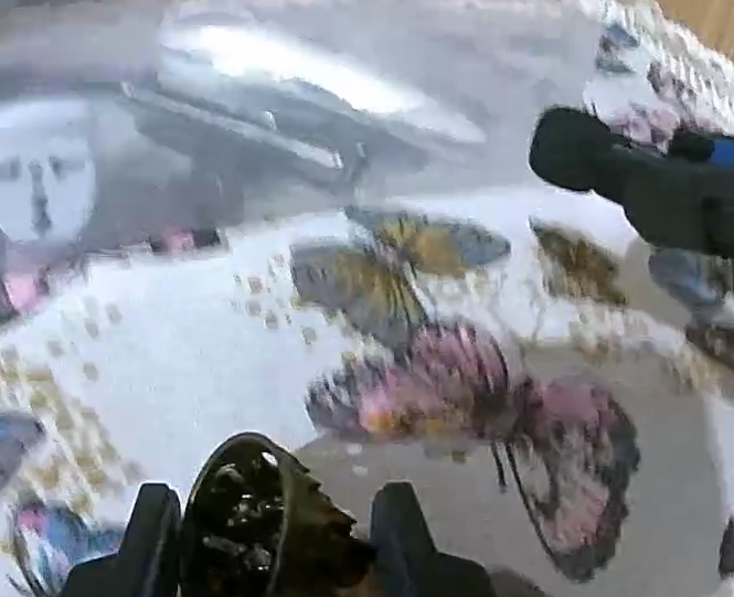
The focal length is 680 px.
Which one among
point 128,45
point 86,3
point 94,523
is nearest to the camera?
point 94,523

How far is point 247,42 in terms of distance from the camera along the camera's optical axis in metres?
0.17

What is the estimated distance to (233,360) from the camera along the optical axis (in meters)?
0.17

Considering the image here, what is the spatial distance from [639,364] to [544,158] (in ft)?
0.28

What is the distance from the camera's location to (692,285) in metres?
0.24

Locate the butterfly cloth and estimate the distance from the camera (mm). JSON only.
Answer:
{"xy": [169, 327], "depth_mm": 179}

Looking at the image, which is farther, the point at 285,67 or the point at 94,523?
the point at 285,67

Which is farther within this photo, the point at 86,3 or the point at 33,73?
the point at 86,3

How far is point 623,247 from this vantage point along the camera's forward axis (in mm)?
253

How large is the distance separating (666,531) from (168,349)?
0.14m

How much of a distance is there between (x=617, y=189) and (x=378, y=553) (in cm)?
9.3

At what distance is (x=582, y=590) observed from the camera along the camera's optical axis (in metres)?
0.14

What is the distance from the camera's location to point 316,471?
6.05 inches

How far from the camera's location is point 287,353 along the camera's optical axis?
7.08 inches

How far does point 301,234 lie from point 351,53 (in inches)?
2.40

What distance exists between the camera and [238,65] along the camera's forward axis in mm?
178

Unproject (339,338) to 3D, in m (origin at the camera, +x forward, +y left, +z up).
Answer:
(0.188, 0.008, -0.011)

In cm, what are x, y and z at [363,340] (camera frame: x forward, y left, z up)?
(18.9, 0.1, -1.2)
